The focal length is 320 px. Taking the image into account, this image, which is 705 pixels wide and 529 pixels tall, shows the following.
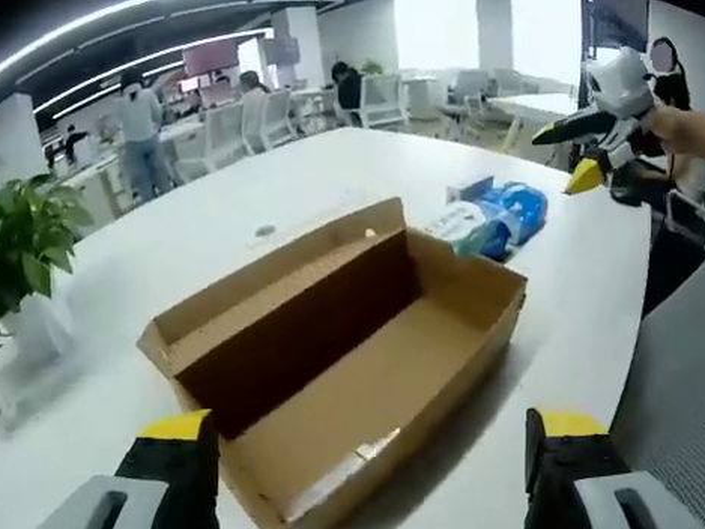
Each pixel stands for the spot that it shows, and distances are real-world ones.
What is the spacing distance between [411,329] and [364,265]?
0.091m

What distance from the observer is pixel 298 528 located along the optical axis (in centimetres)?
13.7

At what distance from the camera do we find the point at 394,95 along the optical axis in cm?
312.1

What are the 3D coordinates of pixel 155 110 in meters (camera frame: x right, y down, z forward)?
(-1.681, -1.321, 2.095)

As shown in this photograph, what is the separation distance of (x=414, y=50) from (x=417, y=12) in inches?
30.62

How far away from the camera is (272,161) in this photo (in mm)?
968

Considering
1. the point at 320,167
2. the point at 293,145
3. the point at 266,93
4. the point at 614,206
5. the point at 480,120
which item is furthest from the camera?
the point at 480,120

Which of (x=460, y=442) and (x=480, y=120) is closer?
(x=460, y=442)

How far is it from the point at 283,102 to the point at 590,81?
2.951 metres

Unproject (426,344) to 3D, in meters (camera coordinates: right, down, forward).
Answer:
(0.079, 0.086, 0.327)

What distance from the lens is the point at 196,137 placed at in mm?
2413

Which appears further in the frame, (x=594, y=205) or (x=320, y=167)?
(x=320, y=167)

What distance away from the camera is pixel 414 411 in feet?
0.870

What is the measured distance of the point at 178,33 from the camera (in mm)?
4237

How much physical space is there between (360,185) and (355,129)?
2.021 ft

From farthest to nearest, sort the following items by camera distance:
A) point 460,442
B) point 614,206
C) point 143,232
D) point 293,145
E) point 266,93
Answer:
point 266,93, point 293,145, point 143,232, point 614,206, point 460,442

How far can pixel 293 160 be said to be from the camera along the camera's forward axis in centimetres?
94.4

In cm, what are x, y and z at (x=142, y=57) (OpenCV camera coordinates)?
(-396.8, -389.8, 401.4)

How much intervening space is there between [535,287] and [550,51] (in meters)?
5.088

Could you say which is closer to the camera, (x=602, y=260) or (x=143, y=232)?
(x=602, y=260)

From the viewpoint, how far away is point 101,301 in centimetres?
46.9

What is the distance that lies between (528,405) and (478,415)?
0.052 m

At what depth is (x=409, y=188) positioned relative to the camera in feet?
2.169
